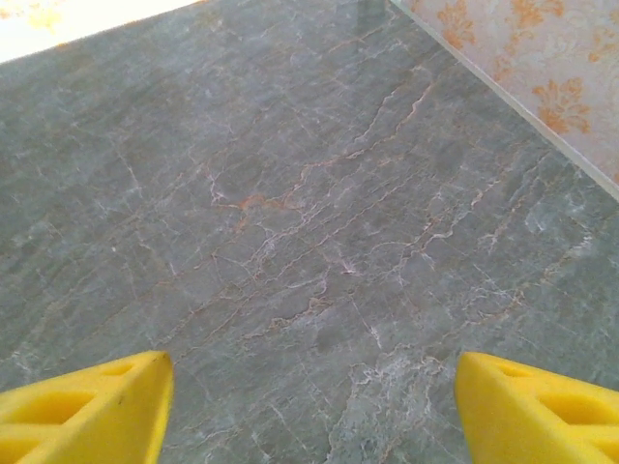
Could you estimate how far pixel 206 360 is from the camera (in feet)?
0.657

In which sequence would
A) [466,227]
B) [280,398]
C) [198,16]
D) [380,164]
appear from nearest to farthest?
[280,398] → [466,227] → [380,164] → [198,16]

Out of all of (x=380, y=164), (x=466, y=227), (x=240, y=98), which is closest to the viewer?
(x=466, y=227)

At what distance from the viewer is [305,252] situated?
22.9 centimetres

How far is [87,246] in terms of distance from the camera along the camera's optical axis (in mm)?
242

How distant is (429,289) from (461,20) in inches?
11.96

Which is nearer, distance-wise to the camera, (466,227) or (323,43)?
(466,227)

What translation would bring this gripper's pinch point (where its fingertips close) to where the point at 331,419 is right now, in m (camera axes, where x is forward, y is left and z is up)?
(0.088, -0.008, -0.057)

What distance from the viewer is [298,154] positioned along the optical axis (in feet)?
0.888

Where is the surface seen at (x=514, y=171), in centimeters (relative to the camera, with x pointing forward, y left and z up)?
(25.0, -13.3, 3.8)

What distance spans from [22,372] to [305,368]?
15.4 cm

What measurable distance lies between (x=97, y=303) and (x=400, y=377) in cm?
17.7

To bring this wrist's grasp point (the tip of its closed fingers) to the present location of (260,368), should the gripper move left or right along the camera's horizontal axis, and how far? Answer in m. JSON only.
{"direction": "left", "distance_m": 0.028}

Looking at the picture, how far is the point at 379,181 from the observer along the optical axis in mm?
253

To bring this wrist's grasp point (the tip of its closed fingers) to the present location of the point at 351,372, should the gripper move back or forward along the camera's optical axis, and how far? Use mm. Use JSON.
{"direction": "forward", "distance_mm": 99}

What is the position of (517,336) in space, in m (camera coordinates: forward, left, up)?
(0.195, -0.106, -0.056)

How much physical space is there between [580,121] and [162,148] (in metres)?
0.331

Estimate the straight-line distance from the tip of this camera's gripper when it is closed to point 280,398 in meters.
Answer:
0.108

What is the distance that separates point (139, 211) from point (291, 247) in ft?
0.357

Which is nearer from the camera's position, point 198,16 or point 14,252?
point 14,252

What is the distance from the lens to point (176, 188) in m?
0.262

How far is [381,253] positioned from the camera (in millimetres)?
225

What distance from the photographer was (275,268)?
0.225m

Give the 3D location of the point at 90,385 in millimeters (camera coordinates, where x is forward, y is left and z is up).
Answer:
(73, 43, -30)

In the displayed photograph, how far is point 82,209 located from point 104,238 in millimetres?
33

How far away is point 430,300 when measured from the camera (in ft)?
0.684

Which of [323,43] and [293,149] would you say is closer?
[293,149]
